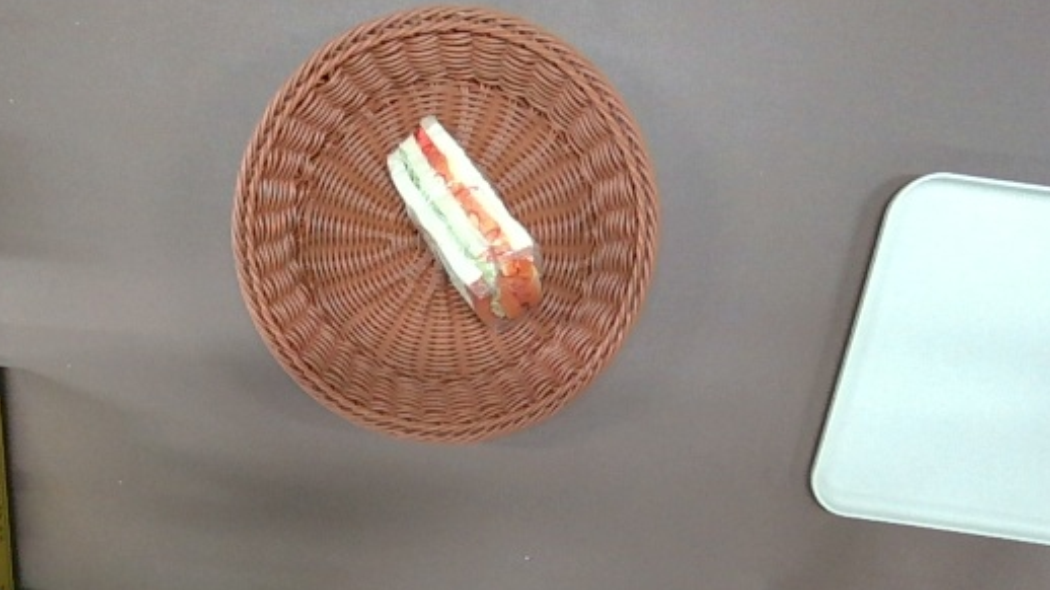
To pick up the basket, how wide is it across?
29.2cm

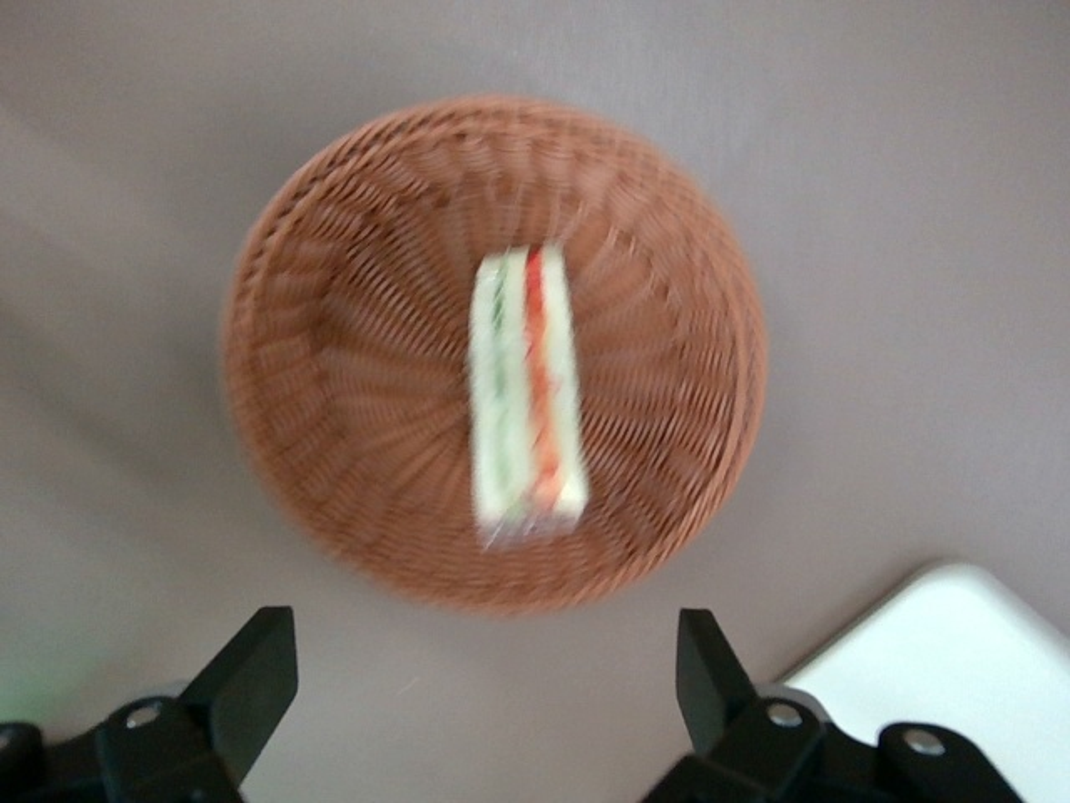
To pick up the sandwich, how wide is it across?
5.4cm

